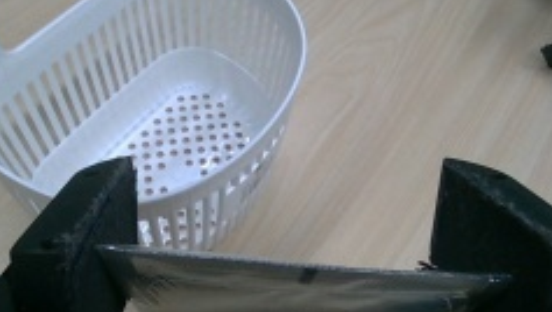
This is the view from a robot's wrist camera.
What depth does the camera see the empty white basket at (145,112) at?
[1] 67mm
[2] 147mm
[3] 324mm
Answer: [3]
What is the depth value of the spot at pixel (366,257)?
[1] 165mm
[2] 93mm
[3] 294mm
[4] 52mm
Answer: [3]
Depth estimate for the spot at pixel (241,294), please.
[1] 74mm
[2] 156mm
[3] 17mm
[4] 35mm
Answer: [1]
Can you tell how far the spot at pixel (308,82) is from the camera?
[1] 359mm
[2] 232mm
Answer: [1]
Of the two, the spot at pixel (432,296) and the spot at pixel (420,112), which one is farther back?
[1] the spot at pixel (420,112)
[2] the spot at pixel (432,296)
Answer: [1]
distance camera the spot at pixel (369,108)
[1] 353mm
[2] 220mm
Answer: [1]
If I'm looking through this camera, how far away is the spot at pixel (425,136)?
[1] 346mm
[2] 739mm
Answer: [1]
